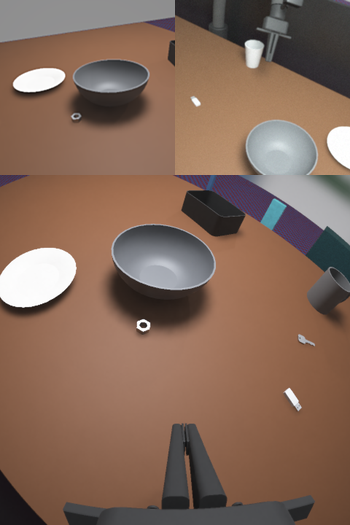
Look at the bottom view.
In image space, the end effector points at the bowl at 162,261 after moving up.
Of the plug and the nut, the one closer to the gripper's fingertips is the nut.
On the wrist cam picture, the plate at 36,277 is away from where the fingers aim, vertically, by 16.1 cm up.
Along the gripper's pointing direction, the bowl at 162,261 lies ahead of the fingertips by 29.2 cm.
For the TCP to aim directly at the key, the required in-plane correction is 26.0 cm to the right and 3.9 cm up.
